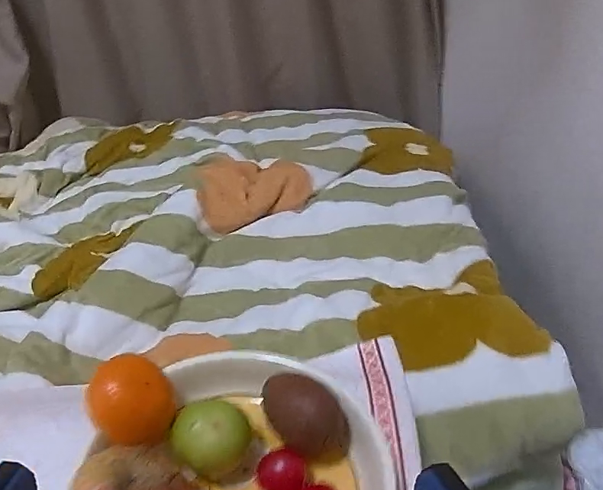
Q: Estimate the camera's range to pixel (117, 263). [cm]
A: The camera sees pixel (117, 263) at a depth of 67.1 centimeters.
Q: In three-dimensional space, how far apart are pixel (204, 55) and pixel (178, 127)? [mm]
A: distance from pixel (204, 55) to pixel (178, 127) is roughly 263 millimeters
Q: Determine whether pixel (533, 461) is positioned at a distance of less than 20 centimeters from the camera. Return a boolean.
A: false
